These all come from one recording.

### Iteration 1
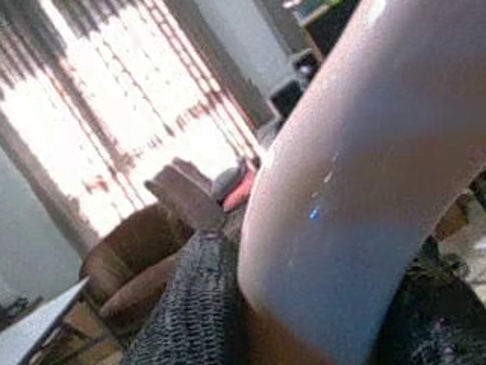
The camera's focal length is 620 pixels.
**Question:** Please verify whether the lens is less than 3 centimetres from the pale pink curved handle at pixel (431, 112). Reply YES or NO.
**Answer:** NO

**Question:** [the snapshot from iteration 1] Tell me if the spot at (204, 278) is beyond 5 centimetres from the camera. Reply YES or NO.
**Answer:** YES


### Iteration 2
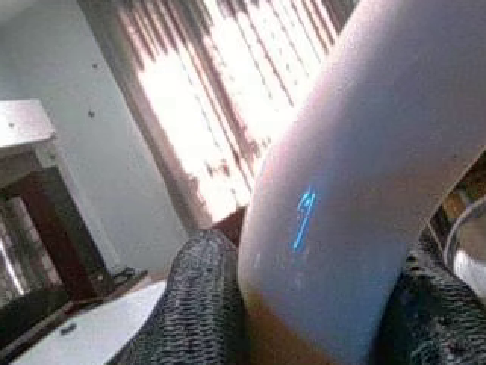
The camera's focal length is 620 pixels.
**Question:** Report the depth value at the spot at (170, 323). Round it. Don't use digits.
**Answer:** seven centimetres

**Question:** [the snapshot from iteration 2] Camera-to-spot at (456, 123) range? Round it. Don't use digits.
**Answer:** seven centimetres

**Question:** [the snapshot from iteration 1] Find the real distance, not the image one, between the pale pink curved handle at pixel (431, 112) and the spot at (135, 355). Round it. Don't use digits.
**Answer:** four centimetres

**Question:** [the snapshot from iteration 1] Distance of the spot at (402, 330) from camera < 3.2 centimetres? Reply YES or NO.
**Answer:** NO

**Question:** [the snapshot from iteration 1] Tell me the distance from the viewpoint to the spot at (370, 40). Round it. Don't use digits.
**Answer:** seven centimetres

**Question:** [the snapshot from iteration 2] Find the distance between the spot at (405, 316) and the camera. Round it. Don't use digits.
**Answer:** seven centimetres

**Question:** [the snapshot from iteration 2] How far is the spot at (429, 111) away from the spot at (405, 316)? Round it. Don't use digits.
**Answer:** two centimetres

